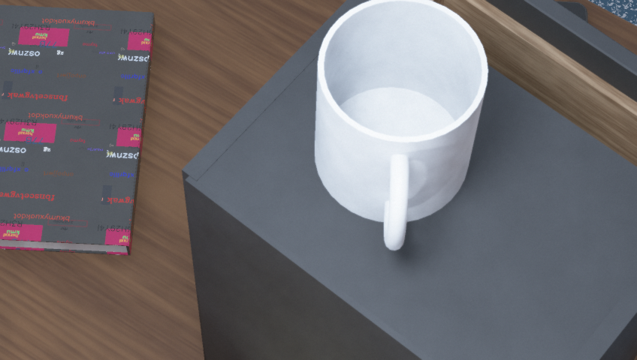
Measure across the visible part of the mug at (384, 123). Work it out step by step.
Actual span ~ 8.7 cm
Opposite edges: (315, 121), (476, 127)
Span in the image = sqrt((476 - 315)**2 + (127 - 121)**2) = 161 px
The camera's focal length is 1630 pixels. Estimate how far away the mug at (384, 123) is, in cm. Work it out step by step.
Distance = focal length * actual span / span in the image = 1630 * 8.7 / 161 = 88.1 cm
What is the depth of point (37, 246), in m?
1.262
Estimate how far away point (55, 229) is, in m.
1.253
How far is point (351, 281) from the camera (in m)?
0.907
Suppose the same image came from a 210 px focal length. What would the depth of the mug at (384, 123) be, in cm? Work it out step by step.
Distance = focal length * actual span / span in the image = 210 * 8.7 / 161 = 11.3 cm
